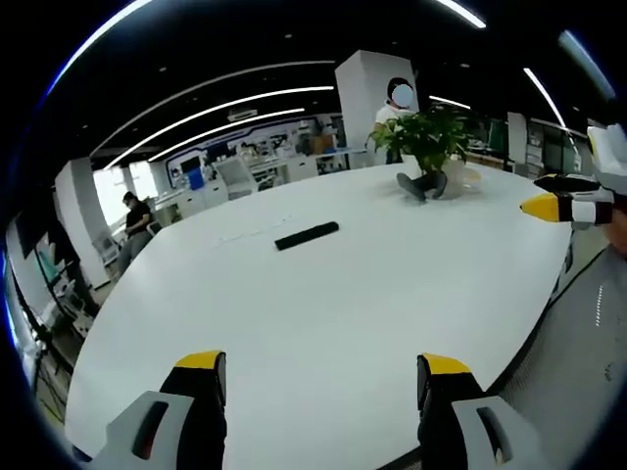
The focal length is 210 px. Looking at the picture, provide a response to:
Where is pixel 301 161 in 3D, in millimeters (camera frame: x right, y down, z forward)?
(-295, -1171, 2519)

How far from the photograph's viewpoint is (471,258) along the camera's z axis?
30.4 centimetres

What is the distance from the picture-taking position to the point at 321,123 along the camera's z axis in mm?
4538

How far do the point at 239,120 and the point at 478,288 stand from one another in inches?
216.49

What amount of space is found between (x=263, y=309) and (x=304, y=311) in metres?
0.065

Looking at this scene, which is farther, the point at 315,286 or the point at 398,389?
the point at 315,286

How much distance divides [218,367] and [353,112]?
347.2 centimetres

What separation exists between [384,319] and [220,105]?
5.006 meters

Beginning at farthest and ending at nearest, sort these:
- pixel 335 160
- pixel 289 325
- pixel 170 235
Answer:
pixel 335 160, pixel 170 235, pixel 289 325

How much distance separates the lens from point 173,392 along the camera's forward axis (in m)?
0.054

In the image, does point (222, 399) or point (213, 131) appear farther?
point (213, 131)

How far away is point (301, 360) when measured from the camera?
209mm

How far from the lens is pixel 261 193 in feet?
3.366

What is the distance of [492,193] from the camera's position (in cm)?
56.7

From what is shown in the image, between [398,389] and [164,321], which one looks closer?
[398,389]

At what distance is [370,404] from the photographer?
15.1 centimetres

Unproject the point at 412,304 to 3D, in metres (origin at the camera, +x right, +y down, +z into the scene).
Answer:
(0.119, 0.072, 0.254)

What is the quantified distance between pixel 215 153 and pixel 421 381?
5311 millimetres

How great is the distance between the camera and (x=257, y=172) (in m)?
2.568

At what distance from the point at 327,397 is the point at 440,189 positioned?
631mm

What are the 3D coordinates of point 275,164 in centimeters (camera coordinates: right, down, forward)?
(-63.4, -113.1, 251.7)

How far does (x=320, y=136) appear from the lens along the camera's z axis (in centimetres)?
281.6

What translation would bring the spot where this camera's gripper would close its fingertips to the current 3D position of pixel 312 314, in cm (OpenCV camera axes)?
(-1.3, 3.6, 14.6)

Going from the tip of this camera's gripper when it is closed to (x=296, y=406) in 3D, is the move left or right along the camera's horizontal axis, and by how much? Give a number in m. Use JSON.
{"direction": "left", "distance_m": 0.024}

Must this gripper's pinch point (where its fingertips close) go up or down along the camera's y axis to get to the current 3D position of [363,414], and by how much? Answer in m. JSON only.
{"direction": "down", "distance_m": 0.100}

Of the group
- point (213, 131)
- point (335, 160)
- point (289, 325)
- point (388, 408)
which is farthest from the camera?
point (213, 131)

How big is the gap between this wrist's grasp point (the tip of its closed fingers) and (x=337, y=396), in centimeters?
10.2
